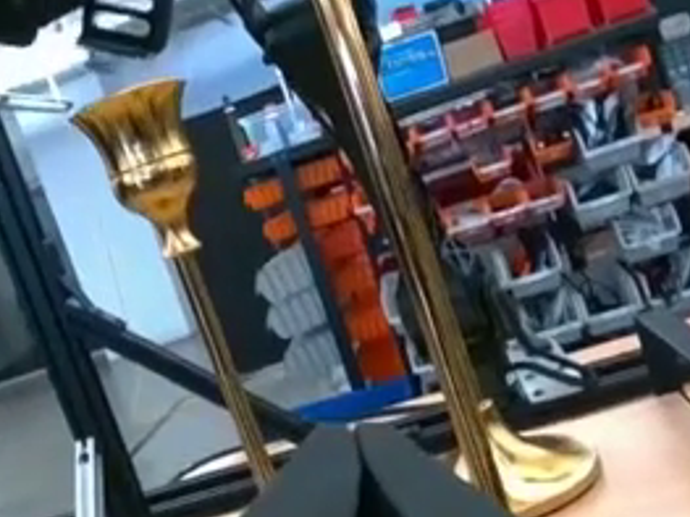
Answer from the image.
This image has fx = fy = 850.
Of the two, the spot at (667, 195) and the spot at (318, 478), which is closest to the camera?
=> The spot at (318, 478).
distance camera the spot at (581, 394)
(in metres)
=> 0.75 meters.
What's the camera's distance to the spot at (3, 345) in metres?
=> 4.70 meters.
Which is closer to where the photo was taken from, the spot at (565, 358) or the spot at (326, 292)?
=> The spot at (565, 358).
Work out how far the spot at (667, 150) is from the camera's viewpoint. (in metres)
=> 2.32 meters.
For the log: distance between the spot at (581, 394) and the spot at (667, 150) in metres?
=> 1.73 meters.
